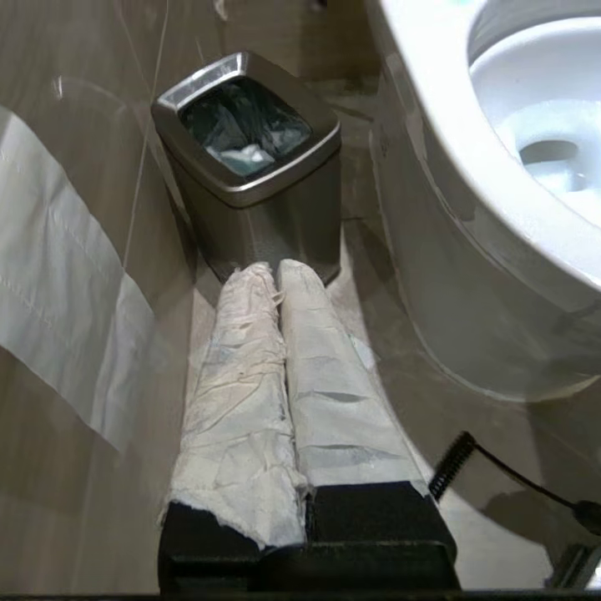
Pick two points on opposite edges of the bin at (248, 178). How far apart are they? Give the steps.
True span ~ 21.9 cm
Edge pixels: (184, 202), (340, 145)
Apparent span = sqrt((340 - 184)**2 + (202 - 145)**2) = 166 px
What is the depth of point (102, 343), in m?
0.316
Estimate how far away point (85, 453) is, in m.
0.497
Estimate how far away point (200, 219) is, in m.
0.754
